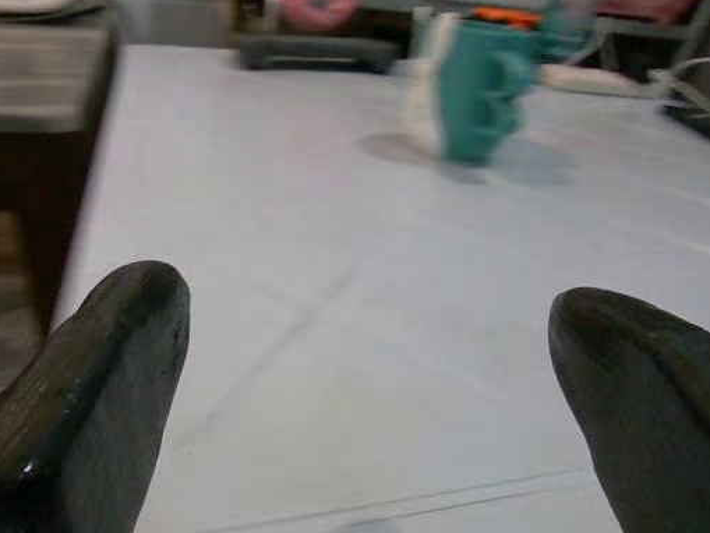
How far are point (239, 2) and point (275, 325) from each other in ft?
2.694

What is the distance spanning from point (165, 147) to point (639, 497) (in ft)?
1.236

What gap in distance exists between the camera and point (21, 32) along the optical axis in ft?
2.212

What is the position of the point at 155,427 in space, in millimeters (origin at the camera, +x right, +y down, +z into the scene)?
(-30, 24, 82)

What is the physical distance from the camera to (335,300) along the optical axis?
24.6 centimetres

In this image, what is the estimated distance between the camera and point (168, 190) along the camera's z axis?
32.7cm

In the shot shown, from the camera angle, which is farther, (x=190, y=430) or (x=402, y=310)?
(x=402, y=310)

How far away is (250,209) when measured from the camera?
0.315 meters

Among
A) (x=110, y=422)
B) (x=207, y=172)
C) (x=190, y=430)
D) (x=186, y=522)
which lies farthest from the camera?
(x=207, y=172)

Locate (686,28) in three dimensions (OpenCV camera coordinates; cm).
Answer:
(56.0, -40.2, 95.8)

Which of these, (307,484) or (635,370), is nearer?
(635,370)

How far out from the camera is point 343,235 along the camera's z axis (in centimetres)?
30.4

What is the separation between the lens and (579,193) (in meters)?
0.409

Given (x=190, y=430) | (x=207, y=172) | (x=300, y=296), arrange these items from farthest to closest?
(x=207, y=172) > (x=300, y=296) > (x=190, y=430)

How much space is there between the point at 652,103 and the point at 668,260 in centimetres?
55.6

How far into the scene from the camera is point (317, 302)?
24.3 cm

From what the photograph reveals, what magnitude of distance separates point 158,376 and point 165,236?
0.210 meters

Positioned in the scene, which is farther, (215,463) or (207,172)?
(207,172)

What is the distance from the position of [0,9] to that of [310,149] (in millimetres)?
559

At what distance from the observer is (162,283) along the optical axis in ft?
0.283

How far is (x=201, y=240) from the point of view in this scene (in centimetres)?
27.8

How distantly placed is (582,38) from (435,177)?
0.589 metres

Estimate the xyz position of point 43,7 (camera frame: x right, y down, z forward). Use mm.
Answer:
(-408, -339, 710)
